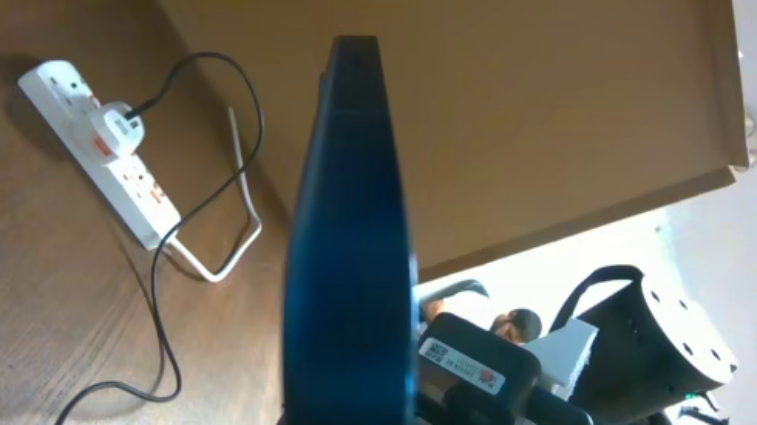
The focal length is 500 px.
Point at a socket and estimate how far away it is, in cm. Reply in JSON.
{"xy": [54, 87], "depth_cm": 46.8}
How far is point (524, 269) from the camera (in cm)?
275.6
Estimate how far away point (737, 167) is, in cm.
84.4
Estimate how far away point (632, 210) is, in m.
0.904
